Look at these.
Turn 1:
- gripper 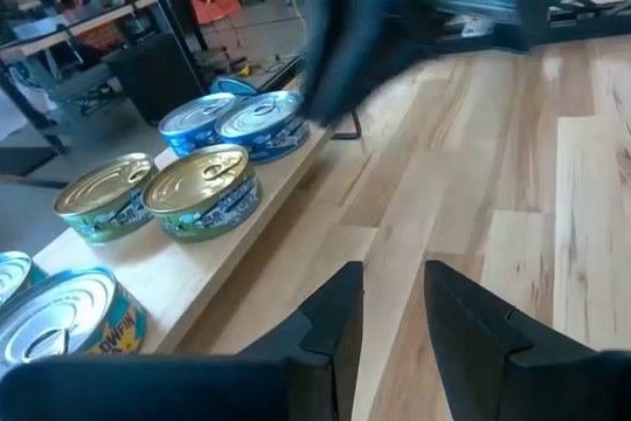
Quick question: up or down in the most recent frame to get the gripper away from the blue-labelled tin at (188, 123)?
down

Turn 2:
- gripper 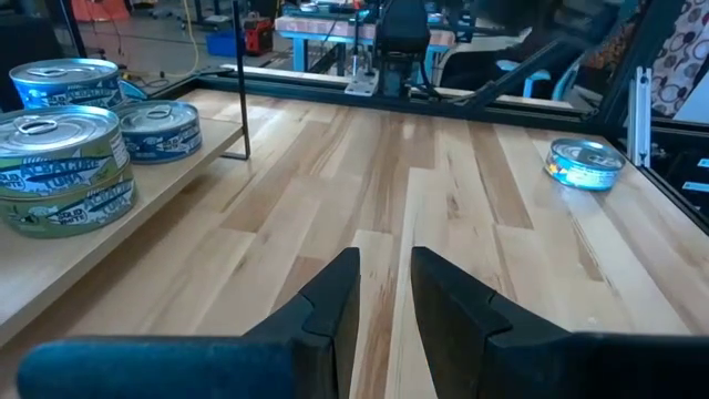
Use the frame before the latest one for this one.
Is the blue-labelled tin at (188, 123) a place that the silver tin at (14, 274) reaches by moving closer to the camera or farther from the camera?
farther

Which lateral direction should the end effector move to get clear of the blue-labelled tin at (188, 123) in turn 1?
right

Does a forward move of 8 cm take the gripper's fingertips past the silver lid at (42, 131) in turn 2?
no

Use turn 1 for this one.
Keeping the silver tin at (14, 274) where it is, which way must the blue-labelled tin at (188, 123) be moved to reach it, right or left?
left

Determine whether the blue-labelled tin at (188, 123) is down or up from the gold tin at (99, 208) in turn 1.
up

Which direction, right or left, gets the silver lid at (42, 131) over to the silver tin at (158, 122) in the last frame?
right

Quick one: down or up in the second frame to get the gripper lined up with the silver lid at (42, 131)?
up

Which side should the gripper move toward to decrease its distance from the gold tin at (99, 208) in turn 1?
left

